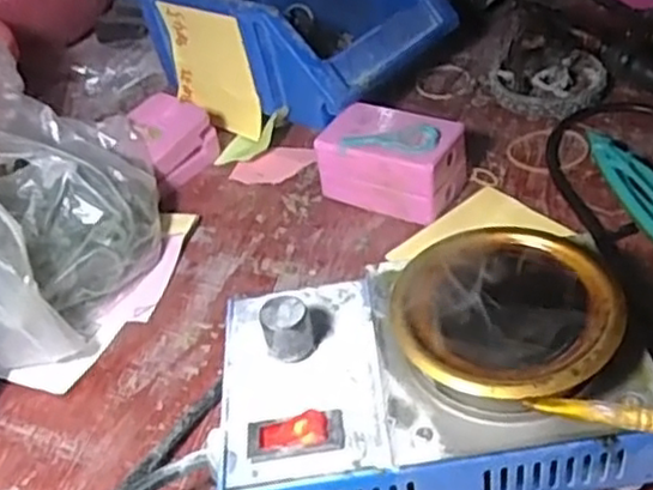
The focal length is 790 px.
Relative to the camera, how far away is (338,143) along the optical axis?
1.311 ft

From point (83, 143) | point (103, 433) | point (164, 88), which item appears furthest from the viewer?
point (164, 88)

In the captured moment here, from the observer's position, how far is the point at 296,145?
1.563 ft

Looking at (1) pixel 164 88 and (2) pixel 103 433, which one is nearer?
(2) pixel 103 433

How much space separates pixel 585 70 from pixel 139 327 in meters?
0.311

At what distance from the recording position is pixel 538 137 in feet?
1.462

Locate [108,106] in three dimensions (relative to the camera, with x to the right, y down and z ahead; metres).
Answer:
(-0.147, -0.094, 0.541)

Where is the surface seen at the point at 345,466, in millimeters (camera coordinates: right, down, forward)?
(6, 72, 259)

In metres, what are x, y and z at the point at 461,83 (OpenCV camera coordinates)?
(0.087, -0.105, 0.500)

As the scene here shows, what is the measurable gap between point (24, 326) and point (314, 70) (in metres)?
0.191

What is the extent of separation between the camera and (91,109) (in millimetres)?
535

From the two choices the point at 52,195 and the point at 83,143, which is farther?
the point at 83,143

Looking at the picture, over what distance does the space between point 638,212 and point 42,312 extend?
0.276 m

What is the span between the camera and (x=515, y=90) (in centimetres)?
47.7

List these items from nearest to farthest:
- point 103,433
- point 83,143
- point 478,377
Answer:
point 478,377 → point 103,433 → point 83,143

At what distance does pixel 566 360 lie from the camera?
9.82 inches

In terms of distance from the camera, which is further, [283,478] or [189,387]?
[189,387]

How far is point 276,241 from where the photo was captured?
16.13 inches

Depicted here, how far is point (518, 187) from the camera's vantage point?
16.35 inches

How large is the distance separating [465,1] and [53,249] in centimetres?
33.9

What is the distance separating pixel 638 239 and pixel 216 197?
0.226m

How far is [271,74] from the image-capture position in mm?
446
